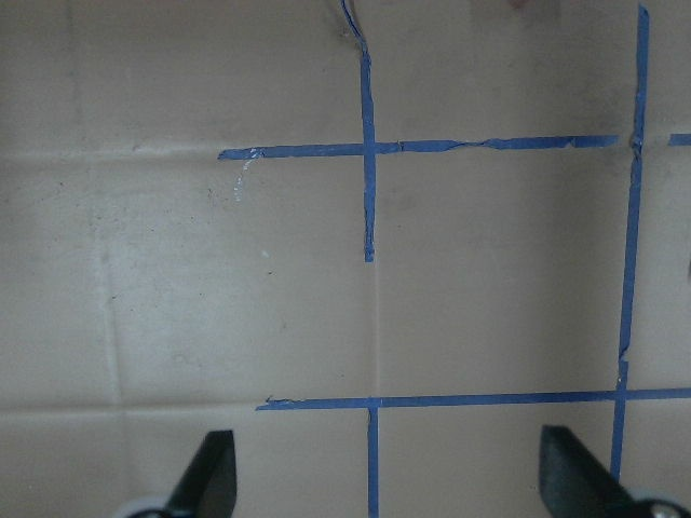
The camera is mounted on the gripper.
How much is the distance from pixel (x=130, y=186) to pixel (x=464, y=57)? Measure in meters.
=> About 0.32 meters.
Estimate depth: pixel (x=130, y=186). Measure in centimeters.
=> Looks like 45 centimeters.
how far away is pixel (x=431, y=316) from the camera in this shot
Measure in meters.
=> Depth: 0.47 meters.
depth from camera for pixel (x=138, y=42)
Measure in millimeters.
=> That's 430 millimeters.
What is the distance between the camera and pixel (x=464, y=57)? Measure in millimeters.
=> 432 millimeters, roughly.
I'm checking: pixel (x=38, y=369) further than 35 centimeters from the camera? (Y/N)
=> Y.
